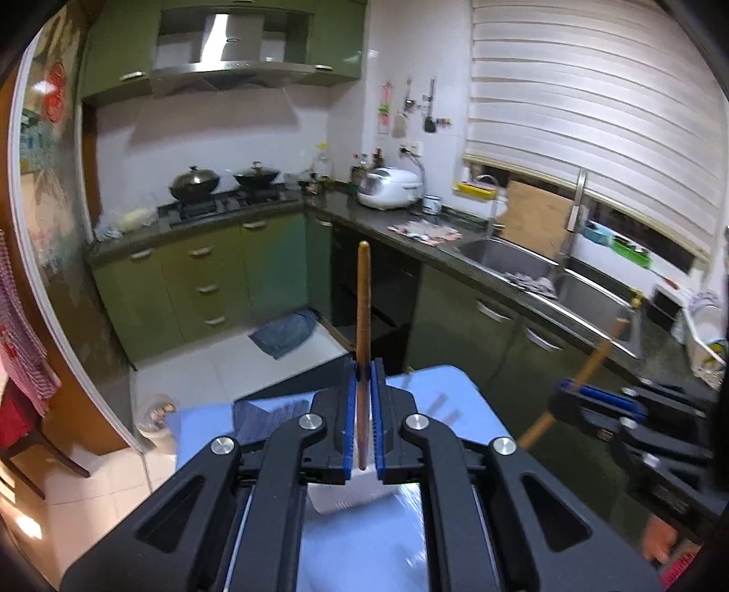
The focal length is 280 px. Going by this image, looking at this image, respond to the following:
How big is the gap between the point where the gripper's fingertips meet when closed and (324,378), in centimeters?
140.1

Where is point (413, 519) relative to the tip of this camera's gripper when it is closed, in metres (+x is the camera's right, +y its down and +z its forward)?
(0.075, 0.285, 0.179)

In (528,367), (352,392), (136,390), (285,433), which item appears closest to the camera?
(285,433)

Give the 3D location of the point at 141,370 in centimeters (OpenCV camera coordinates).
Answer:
(-137.7, 44.3, 131.0)

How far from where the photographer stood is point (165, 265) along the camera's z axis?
46.39 inches

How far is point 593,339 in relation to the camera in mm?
555

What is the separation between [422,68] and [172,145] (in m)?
1.60

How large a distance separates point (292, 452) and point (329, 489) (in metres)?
0.25

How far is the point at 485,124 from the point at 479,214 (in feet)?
1.65

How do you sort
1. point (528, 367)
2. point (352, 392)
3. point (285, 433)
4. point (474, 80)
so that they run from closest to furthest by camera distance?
point (285, 433) → point (352, 392) → point (528, 367) → point (474, 80)

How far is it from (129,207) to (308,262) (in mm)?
1260

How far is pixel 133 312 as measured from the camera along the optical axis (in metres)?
1.15

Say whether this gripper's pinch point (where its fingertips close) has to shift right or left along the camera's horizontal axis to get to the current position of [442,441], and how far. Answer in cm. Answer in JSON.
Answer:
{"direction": "right", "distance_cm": 2.2}

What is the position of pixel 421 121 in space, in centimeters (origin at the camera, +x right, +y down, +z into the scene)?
(34.8, -102.5, 136.2)

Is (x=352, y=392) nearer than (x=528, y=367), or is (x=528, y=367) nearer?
(x=352, y=392)

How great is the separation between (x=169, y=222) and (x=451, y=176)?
61.10 inches

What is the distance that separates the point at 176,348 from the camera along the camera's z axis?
1.44 m

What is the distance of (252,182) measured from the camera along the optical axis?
1446 millimetres

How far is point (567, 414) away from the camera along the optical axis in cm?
10.9

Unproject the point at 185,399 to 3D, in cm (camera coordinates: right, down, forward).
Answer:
(-94.4, 53.8, 121.8)

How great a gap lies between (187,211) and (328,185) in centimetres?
104.3

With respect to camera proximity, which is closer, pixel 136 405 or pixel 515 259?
pixel 515 259

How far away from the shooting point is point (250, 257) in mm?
1488

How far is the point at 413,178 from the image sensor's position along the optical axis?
4.613 feet

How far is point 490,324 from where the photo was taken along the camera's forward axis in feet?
2.67

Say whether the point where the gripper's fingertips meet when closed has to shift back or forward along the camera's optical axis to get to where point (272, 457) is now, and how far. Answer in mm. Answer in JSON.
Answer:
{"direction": "back", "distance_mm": 68}

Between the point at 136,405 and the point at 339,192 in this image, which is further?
the point at 339,192
